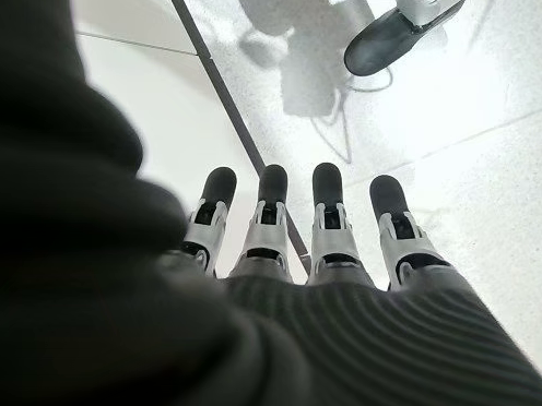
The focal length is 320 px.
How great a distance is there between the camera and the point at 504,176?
48.4 centimetres

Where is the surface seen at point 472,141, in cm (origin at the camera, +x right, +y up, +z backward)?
(30.3, 9.3, -48.2)

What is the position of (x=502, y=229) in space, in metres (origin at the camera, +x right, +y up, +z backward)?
(0.355, -0.041, -0.501)

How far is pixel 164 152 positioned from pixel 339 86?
0.307 metres

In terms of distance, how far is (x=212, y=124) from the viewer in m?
0.428

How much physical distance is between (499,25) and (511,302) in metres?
0.415

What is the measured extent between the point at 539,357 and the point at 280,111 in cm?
56.9

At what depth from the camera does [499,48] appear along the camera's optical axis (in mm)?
442

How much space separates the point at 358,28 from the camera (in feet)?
1.564

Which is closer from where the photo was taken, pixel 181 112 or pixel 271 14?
pixel 181 112

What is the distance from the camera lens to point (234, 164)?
438mm

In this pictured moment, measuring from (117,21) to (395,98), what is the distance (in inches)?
15.30

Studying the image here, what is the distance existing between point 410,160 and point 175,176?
14.36 inches

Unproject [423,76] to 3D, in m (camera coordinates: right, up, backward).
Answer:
(0.228, 0.189, -0.474)

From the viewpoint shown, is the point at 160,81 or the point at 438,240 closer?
the point at 160,81

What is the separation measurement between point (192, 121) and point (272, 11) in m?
0.247

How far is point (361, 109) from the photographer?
50.4 centimetres

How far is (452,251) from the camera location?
1.708 feet

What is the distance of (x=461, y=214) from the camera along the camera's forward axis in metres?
0.508

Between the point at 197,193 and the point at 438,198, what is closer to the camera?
the point at 197,193

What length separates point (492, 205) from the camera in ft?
1.630
